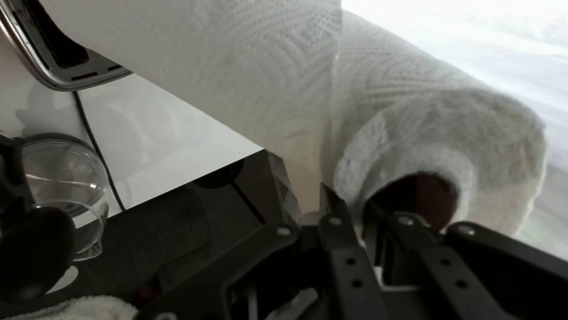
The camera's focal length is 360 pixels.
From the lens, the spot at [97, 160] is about 24.6 in away.
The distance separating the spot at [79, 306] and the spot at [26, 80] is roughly 33.4 in.
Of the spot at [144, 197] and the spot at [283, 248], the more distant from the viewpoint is the spot at [144, 197].
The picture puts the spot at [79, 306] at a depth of 44.9 in.
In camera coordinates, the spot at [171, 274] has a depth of 49.9 in.
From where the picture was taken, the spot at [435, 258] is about 3.9 in away.
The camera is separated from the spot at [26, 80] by 22.7 in.
